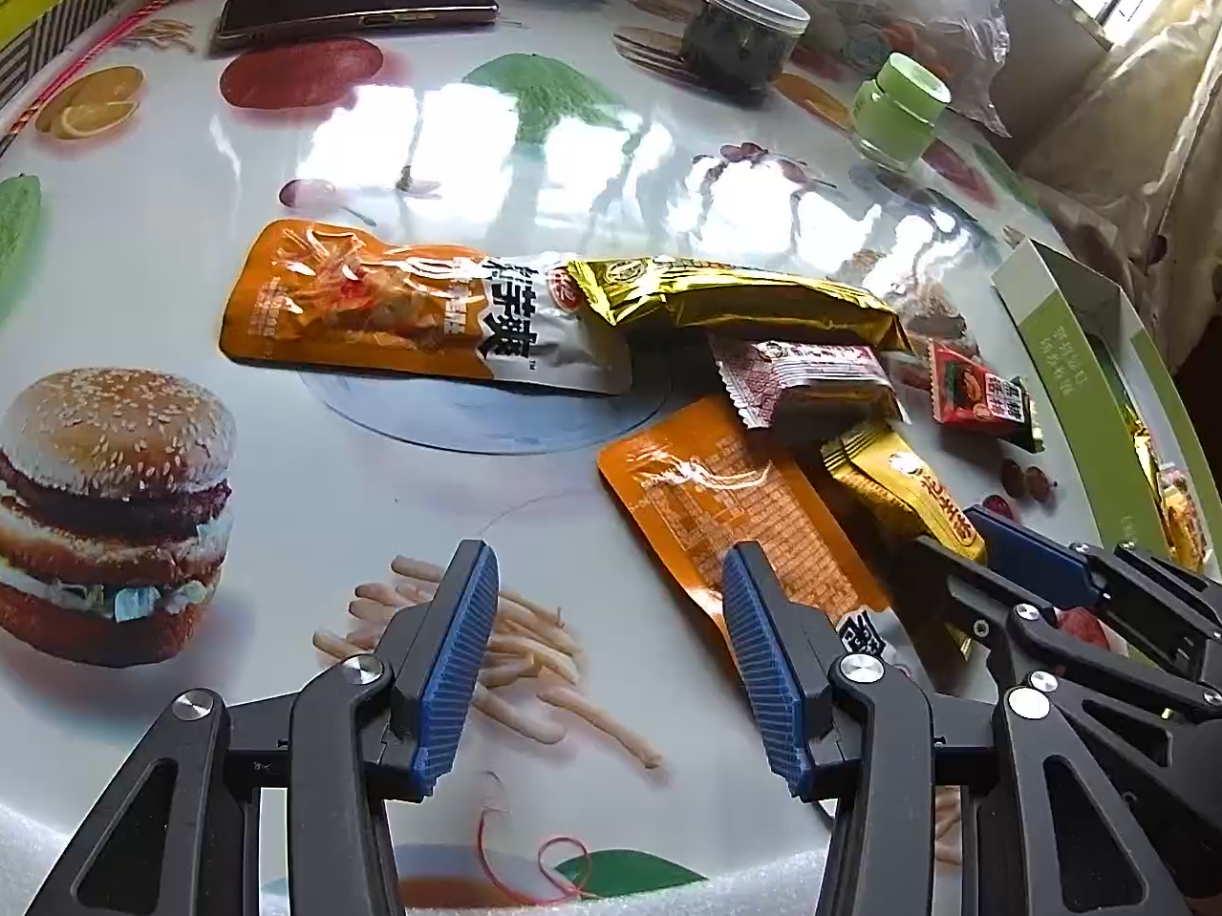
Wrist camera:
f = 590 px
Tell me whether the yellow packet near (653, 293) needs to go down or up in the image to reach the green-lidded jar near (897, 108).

up

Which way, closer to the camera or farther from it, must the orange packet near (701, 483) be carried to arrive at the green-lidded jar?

farther

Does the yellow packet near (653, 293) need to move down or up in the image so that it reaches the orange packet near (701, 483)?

down

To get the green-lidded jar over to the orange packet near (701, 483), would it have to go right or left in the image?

left

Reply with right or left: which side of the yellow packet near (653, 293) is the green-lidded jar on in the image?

right

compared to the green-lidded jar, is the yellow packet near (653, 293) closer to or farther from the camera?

closer

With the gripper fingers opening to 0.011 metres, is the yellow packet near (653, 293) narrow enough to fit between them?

no

